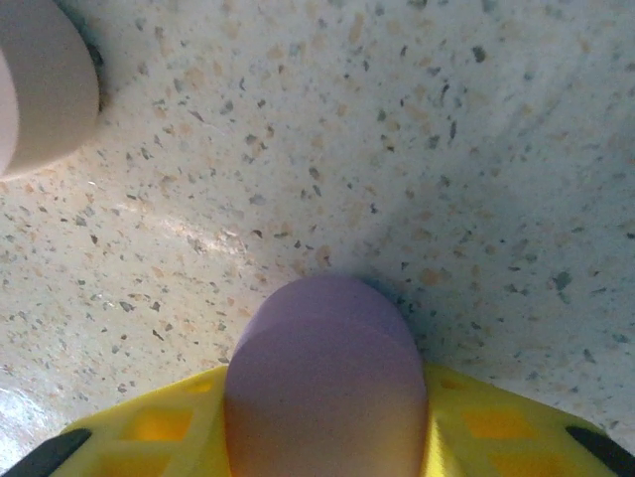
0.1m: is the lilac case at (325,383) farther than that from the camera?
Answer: nope
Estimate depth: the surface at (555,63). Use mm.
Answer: Maybe 66mm.
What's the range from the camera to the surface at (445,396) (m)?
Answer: I'd say 0.073m.
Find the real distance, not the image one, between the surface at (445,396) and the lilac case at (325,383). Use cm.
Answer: Just about 2.3cm.
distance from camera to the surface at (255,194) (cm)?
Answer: Its depth is about 8.8cm.
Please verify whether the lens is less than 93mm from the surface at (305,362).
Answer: yep
